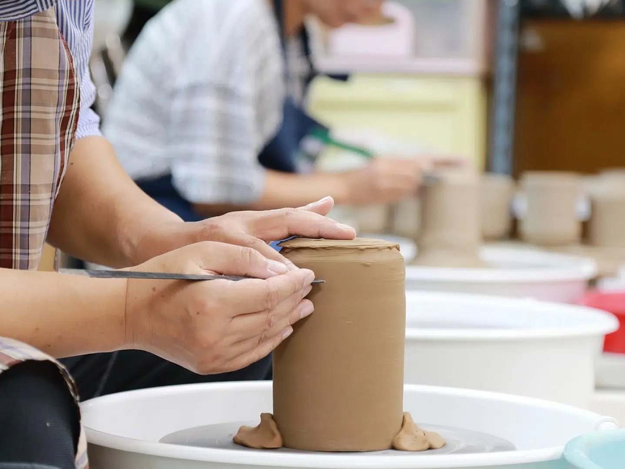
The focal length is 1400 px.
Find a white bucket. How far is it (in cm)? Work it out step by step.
Position in the image: (505, 345)
Edges: (408, 335), (600, 353)
Apparent span = √((600 − 408)² + (353 − 335)²) = 193 px
Real span ≈ 17.1 cm
Depth = focal length × real span ÷ apparent span = 1400 × 17.1 ÷ 193 = 124.0 cm
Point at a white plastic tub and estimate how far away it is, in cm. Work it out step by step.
Position in the image: (506, 274)
Edges: (367, 235), (593, 277)
Apparent span = √((593 − 367)² + (277 − 235)²) = 230 px
Real span ≈ 28.8 cm
Depth = focal length × real span ÷ apparent span = 1400 × 28.8 ÷ 230 = 175.3 cm
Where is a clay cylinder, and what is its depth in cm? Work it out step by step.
Position in the image: (345, 349)
Edges: (331, 450), (358, 240)
Apparent span = √((358 − 331)² + (450 − 240)²) = 212 px
Real span ≈ 15.3 cm
Depth = focal length × real span ÷ apparent span = 1400 × 15.3 ÷ 212 = 101.0 cm
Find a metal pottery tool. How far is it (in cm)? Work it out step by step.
Position in the image: (155, 274)
Edges: (63, 272), (324, 282)
Apparent span = √((324 − 63)² + (282 − 272)²) = 261 px
Real span ≈ 17.7 cm
Depth = focal length × real span ÷ apparent span = 1400 × 17.7 ÷ 261 = 94.9 cm
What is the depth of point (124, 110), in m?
1.96
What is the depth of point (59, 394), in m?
0.89
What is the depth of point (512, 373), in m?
1.23
